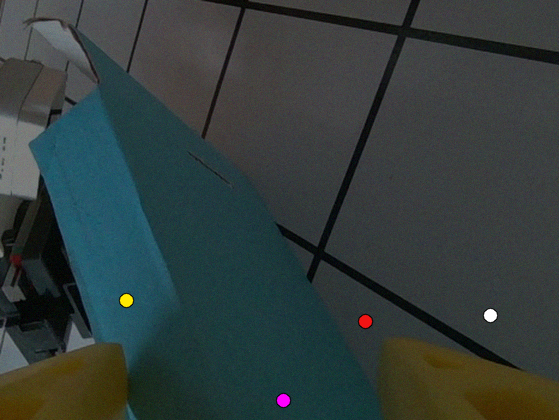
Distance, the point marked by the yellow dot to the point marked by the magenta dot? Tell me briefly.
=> Straight line: 3.7 cm.
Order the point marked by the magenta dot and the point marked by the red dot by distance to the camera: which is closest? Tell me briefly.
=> Looks like the point marked by the magenta dot.
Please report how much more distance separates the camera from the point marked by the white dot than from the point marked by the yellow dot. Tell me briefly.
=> 8.2 cm.
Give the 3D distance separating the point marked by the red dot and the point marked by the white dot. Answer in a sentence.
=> They're about 4.9 cm apart.
